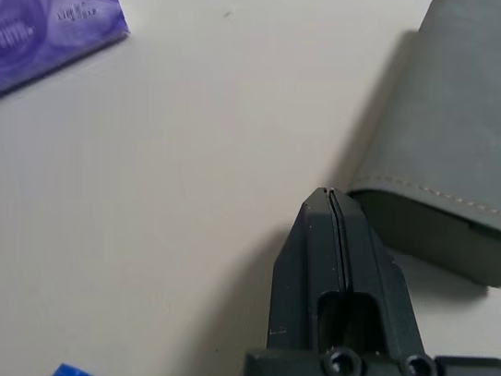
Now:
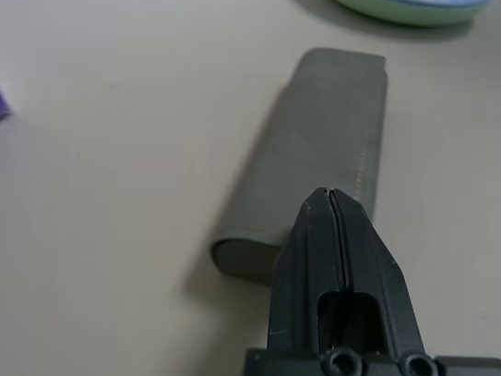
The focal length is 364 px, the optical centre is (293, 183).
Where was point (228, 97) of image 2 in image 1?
[349, 38]
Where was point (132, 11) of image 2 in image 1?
out of view
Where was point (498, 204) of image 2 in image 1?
out of view
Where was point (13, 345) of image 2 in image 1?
[142, 270]
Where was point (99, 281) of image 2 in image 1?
[220, 219]
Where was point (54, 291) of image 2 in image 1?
[177, 223]
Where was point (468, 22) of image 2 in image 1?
out of view
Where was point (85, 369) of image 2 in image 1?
[209, 307]
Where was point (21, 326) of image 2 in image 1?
[148, 253]
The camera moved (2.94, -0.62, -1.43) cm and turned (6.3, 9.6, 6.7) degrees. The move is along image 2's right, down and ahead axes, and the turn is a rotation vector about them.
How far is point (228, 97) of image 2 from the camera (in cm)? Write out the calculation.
Same point in image 1: (349, 38)
Lens distortion: small
Without the rotation = (349, 38) rotated by (-6.3, -9.6, -6.7) degrees = (273, 82)
Shift in x = 273 - 228 = 45 px
Pixels from centre = 273 - 293 = -20 px
Depth = (focal length * move right - pixels from centre * move ahead) / shift = (364 * 2.94 - (-20) * (-1.43)) / 45 = (1070.16 - 28.6) / 45 = 1041.56 / 45 = 23.1 cm
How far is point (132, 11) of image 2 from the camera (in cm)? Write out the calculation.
Same point in image 1: out of view, so can't triangulate
Depth: about 29.2 cm
